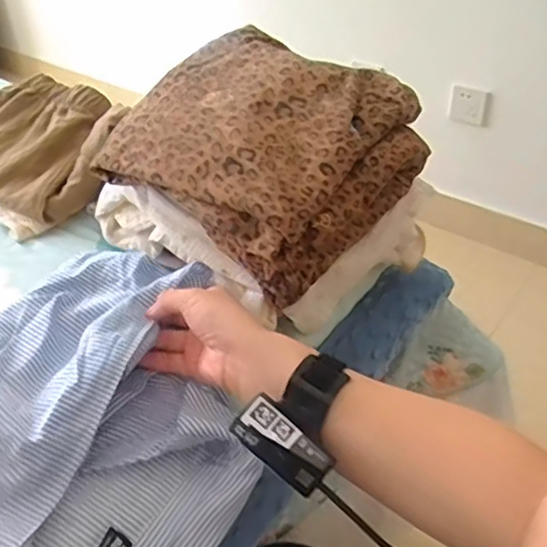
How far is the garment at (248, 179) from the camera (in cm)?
65.4
